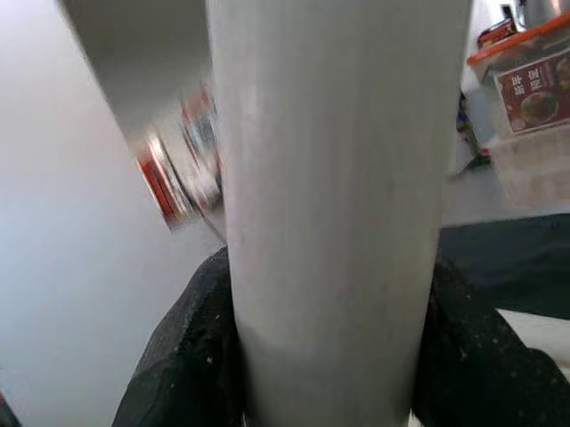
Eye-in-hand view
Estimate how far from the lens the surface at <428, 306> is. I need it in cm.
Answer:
Approximately 6.4 centimeters
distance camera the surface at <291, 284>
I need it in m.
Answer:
Approximately 0.055 meters
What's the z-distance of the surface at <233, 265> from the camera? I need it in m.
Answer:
Approximately 0.061 meters
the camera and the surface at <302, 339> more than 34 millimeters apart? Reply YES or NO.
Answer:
YES
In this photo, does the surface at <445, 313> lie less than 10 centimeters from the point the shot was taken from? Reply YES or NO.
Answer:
YES
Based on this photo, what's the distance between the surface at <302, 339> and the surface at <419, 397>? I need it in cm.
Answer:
Approximately 2.8 centimeters
